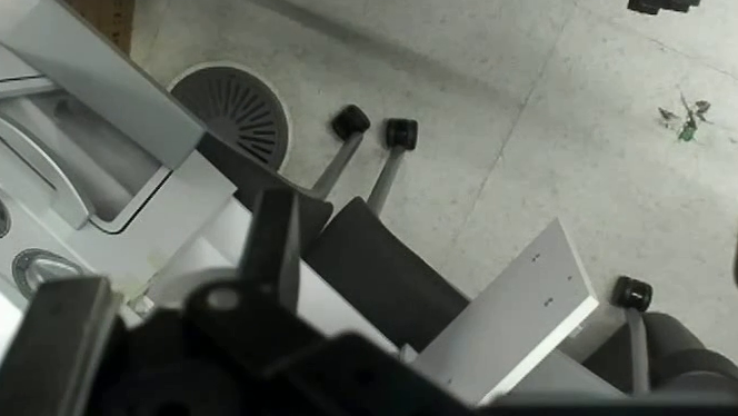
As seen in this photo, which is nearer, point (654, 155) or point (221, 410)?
point (221, 410)

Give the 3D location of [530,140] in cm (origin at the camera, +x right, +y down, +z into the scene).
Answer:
(26.8, -11.2, 134.0)

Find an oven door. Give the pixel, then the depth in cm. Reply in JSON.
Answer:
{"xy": [95, 145], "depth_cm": 73.6}

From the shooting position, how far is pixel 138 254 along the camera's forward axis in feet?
2.15

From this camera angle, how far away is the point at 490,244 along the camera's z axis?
1400mm

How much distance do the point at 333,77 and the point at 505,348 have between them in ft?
2.72

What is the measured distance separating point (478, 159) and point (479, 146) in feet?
0.07

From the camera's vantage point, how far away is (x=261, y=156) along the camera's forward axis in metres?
1.39

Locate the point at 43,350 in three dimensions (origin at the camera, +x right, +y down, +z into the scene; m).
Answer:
(-0.040, 0.018, 0.104)

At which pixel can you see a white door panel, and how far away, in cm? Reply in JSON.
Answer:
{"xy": [511, 323], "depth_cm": 64.7}

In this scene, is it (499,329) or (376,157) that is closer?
(499,329)

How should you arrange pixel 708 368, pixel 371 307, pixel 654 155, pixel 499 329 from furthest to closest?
pixel 654 155 → pixel 708 368 → pixel 371 307 → pixel 499 329

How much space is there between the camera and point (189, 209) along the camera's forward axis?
0.77 meters

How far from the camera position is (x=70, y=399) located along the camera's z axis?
9.6 cm

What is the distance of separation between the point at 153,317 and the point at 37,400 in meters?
0.03

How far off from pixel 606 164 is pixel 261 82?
0.59m

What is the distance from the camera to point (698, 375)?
1103 millimetres

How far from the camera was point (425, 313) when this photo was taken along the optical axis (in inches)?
34.98

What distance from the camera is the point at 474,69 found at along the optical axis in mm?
1323
